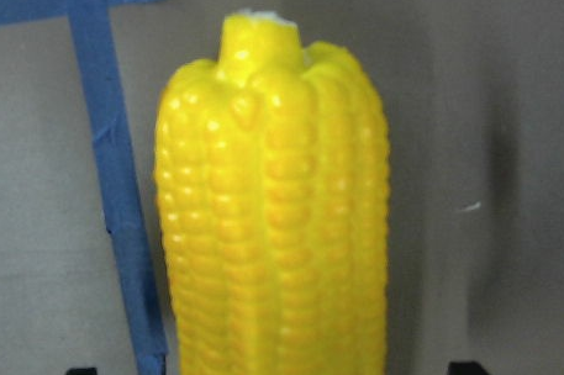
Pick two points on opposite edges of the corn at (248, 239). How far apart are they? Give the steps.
Physical span: about 4.5 cm
Opposite edges: (163, 239), (385, 239)
Span in pixels = 385 - 163 = 222 px
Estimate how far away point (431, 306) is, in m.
0.16
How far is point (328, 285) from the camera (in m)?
0.11
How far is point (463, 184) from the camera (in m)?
0.15
